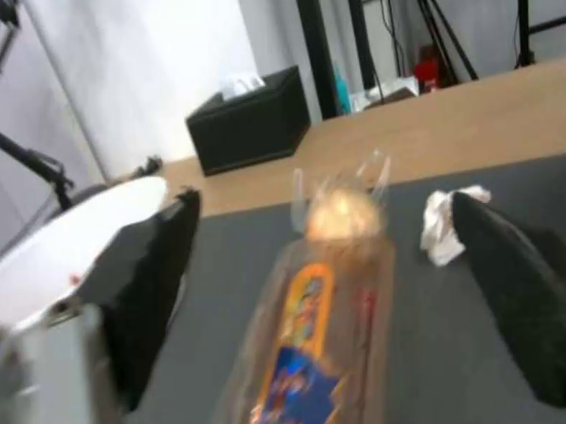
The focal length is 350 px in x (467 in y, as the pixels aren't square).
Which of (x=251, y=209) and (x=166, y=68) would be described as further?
(x=166, y=68)

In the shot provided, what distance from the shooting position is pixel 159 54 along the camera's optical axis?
773 mm

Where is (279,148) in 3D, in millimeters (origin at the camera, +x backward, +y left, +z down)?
(-609, 4, -83)

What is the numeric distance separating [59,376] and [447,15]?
9.018ft

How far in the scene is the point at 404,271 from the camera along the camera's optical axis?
0.309m

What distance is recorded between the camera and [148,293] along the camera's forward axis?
3.51 inches

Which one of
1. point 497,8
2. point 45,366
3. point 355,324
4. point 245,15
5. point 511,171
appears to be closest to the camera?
point 45,366

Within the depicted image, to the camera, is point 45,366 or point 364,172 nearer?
point 45,366

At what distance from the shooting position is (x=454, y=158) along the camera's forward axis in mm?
412

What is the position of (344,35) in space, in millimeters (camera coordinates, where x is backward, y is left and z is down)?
(-1109, -200, -429)

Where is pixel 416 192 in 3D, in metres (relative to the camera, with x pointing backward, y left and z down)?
(-0.387, -0.152, -0.017)

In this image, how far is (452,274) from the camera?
0.285 m

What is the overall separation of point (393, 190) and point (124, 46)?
67.7cm

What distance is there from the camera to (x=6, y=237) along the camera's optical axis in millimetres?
1173

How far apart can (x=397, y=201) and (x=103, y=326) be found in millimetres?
356

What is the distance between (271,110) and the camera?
58.3 cm

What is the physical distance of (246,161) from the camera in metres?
0.643

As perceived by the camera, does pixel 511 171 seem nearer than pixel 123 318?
No

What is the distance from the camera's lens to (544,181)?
32.1cm

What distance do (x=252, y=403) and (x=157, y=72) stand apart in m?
0.677

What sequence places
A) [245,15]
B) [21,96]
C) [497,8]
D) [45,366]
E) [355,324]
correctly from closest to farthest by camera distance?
[45,366] → [355,324] → [245,15] → [21,96] → [497,8]

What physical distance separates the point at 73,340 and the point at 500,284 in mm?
108

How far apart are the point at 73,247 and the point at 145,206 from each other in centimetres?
10.8
